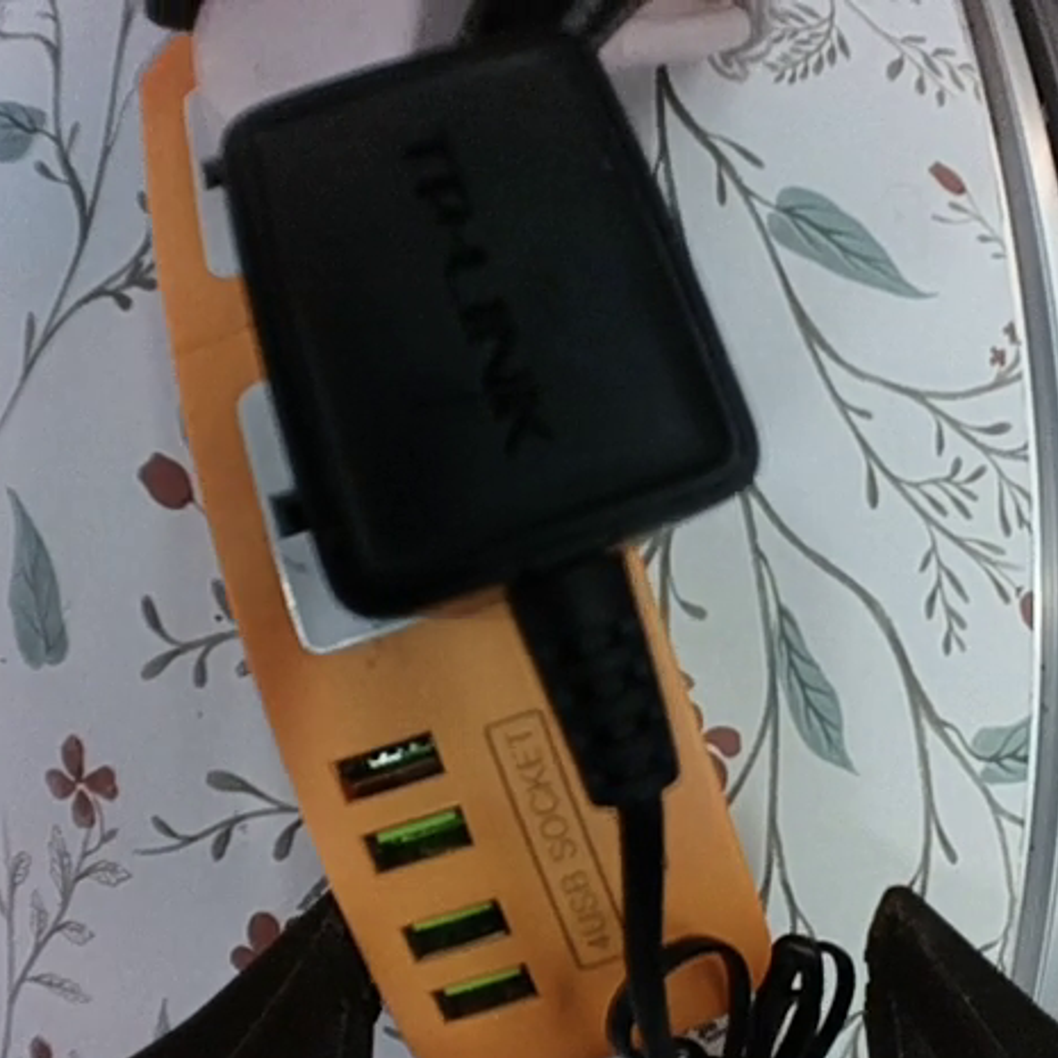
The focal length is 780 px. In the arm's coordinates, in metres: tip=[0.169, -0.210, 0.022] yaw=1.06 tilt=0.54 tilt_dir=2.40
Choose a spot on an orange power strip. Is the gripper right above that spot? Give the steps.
Orange power strip: pixel (467, 852)
Where the gripper would land: (622, 935)
Offset right in the picture ≈ -0.019 m
Offset up in the picture ≈ 0.015 m
Picture right, in the arm's axes = (cos(yaw), sin(yaw)) = (cos(1.06), sin(1.06)) = (0.489, 0.872)
Picture up, in the arm's axes = (-sin(yaw), cos(yaw)) = (-0.872, 0.489)
Move = offset right × picture right + offset up × picture up = -0.019 × (0.489, 0.872) + 0.015 × (-0.872, 0.489) = (-0.022, -0.009) m
Target = tip + move = (0.169, -0.210) + (-0.022, -0.009) = (0.147, -0.219) m
Length of the move = √((-0.022)² + (-0.009)²) = 0.024 m
Lined up (within 0.02 m)? 0.024 ≥ 0.02, so no
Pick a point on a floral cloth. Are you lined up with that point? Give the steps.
Floral cloth: pixel (108, 854)
Where the gripper would land: (622, 935)
Offset right in the picture ≈ -0.085 m
Offset up in the picture ≈ -0.002 m
Picture right, in the arm's axes = (cos(yaw), sin(yaw)) = (cos(1.06), sin(1.06)) = (0.489, 0.872)
Picture up, in the arm's axes = (-sin(yaw), cos(yaw)) = (-0.872, 0.489)
Move = offset right × picture right + offset up × picture up = -0.085 × (0.489, 0.872) + (-0.002) × (-0.872, 0.489) = (-0.040, -0.075) m
Target = tip + move = (0.169, -0.210) + (-0.040, -0.075) = (0.129, -0.285) m
Length of the move = √((-0.040)² + (-0.075)²) = 0.085 m
Lined up (within 0.02 m)? 0.085 ≥ 0.02, so no
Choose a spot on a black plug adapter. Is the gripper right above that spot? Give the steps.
Black plug adapter: pixel (506, 387)
Where the gripper would land: (622, 935)
Offset right in the picture ≈ -0.014 m
Offset up in the picture ≈ 0.055 m
Picture right, in the arm's axes = (cos(yaw), sin(yaw)) = (cos(1.06), sin(1.06)) = (0.489, 0.872)
Picture up, in the arm's axes = (-sin(yaw), cos(yaw)) = (-0.872, 0.489)
Move = offset right × picture right + offset up × picture up = -0.014 × (0.489, 0.872) + 0.055 × (-0.872, 0.489) = (-0.055, 0.015) m
Target = tip + move = (0.169, -0.210) + (-0.055, 0.015) = (0.114, -0.195) m
Length of the move = √((-0.055)² + 0.015²) = 0.057 m
Lined up (within 0.02 m)? 0.057 ≥ 0.02, so no
